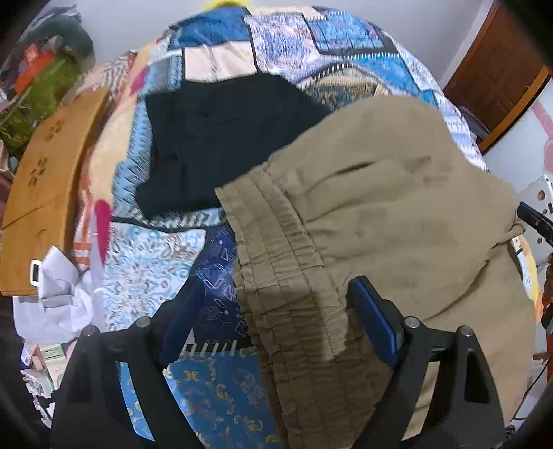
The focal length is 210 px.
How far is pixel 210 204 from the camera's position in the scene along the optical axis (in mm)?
232

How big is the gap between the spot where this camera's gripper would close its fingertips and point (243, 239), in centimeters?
3.6

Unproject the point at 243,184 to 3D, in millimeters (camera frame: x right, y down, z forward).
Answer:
(-28, -32, 174)

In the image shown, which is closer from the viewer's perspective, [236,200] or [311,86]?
[236,200]

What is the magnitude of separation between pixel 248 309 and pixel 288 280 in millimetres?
33

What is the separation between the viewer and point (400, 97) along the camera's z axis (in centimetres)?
20.0

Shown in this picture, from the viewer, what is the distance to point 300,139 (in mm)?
188

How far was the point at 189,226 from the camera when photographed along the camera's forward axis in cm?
23.2

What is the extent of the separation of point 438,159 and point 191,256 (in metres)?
0.26

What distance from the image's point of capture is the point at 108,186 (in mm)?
199

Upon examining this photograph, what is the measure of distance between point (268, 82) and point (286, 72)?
0.257 ft

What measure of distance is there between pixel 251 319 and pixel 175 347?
65 millimetres

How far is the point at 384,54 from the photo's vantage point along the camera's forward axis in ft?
1.23

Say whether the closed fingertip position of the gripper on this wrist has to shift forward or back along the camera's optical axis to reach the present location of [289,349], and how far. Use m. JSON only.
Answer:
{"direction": "back", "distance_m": 0.028}

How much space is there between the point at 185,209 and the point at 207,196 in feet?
0.10

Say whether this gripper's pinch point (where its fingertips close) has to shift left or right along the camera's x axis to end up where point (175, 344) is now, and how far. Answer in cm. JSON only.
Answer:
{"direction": "left", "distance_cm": 3.9}

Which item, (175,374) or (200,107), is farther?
(200,107)

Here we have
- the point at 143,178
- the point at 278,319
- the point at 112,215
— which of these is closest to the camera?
the point at 278,319

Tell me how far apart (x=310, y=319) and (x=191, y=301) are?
0.06 meters

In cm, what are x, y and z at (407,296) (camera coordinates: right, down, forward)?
(7.2, 4.1, 9.7)

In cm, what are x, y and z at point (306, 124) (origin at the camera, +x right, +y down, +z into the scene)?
(3.6, -12.5, 24.8)

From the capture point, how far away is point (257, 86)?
31.1 cm

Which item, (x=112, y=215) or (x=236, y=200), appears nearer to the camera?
(x=236, y=200)

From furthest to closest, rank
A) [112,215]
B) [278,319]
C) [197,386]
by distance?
[112,215] → [197,386] → [278,319]

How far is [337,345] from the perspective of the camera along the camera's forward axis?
0.315ft

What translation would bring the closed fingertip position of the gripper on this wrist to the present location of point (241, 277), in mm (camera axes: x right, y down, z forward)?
(-23, 1, 4)

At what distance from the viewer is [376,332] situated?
71 millimetres
